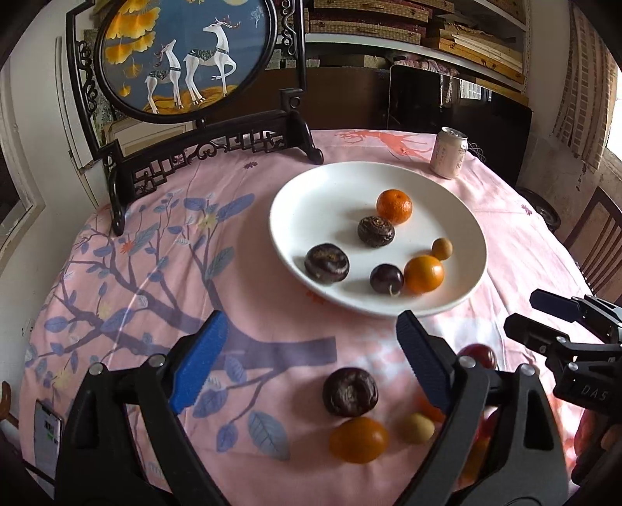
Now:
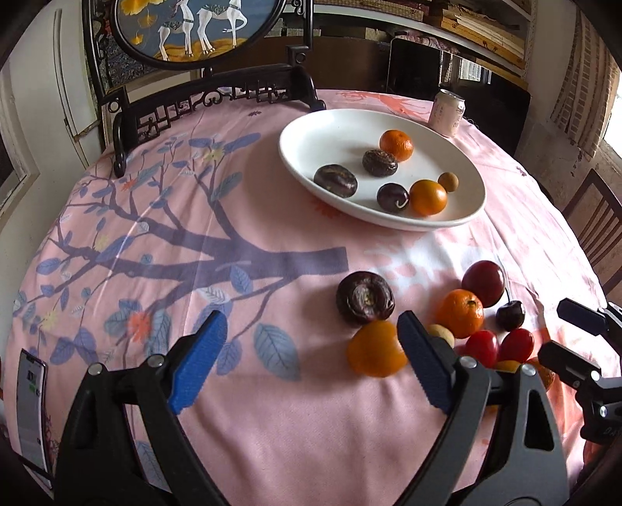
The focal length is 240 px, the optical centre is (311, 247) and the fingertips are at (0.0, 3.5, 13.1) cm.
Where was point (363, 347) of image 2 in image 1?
[345, 438]
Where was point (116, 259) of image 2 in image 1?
[120, 333]
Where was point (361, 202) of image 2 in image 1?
[353, 286]
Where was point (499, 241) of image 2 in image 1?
[499, 304]
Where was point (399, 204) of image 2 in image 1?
[392, 290]
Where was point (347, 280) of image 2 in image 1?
[333, 378]
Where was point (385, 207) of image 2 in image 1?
[378, 290]
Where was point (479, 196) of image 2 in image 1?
[479, 262]
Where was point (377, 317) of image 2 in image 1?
[359, 412]
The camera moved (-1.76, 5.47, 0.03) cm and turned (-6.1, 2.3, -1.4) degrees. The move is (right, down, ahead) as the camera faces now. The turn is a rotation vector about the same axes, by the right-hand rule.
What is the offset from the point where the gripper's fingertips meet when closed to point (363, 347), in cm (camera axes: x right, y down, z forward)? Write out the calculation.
Match in image 1: (345, 438)
Lens distortion: too large to triangulate
Estimated depth ≈ 12.4 cm
Right of the camera ≈ 2.9 cm
Down from the camera ≈ 5.7 cm
Offset = (right, down, depth) − fingertips = (2.9, 5.7, 12.4) − (0.0, 3.5, 13.1) = (2.9, 2.2, -0.7) cm
If I closed now, would that point be between the fingertips? no
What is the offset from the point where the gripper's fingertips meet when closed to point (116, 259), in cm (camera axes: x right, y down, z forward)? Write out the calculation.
Match in image 1: (120, 333)
Lens distortion: too large to triangulate
Estimated depth ≈ 18.2 cm
Right of the camera ≈ -19.6 cm
Down from the camera ≈ 1.3 cm
Offset = (right, down, depth) − fingertips = (-19.6, 1.3, 18.2) − (0.0, 3.5, 13.1) = (-19.6, -2.2, 5.1) cm
If I closed now, would that point be between the fingertips? no
